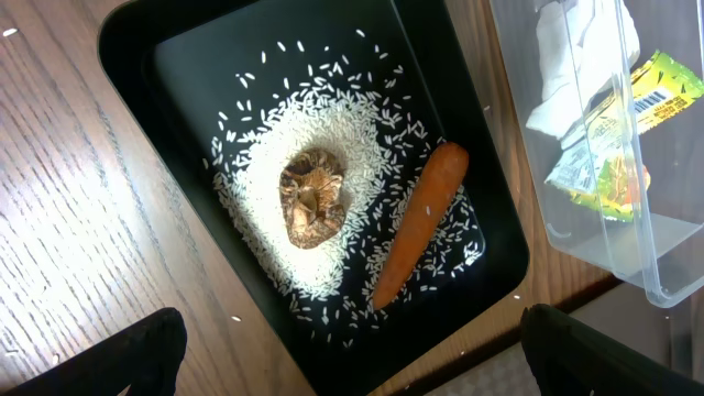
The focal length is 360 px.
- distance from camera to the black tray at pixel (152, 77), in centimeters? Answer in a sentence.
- The distance from the camera to the black tray at pixel (152, 77) is 20.8 centimeters.
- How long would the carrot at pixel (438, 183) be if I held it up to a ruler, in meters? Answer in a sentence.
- The estimated length of the carrot at pixel (438, 183) is 0.134 meters.
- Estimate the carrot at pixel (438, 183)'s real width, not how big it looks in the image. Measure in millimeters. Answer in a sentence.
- Side to side, the width of the carrot at pixel (438, 183) is about 23 millimeters.
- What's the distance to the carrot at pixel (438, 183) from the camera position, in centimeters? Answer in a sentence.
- The camera sees the carrot at pixel (438, 183) at a depth of 25.2 centimeters.
